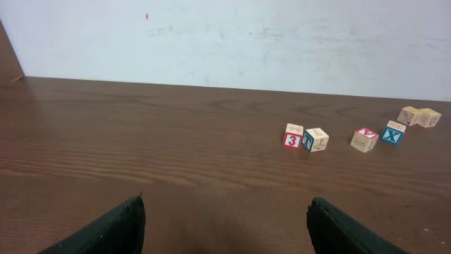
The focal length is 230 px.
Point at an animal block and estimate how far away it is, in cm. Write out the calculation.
Location: (315, 140)
Endpoints: (315, 128), (315, 151)
Apparent span = 151 - 128 = 23 px
Real span ~ 3.9 cm
Depth = focal length * real span / apparent span = 230 * 3.9 / 23 = 39.0 cm
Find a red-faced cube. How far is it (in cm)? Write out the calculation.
Location: (294, 130)
Endpoints: (291, 146), (295, 125)
Apparent span = sqrt((295 - 291)**2 + (146 - 125)**2) = 21 px
Real span ~ 3.9 cm
Depth = focal length * real span / apparent span = 230 * 3.9 / 21 = 42.7 cm
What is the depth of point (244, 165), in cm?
36.1
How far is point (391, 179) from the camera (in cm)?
34.9
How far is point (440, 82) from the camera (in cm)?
58.1
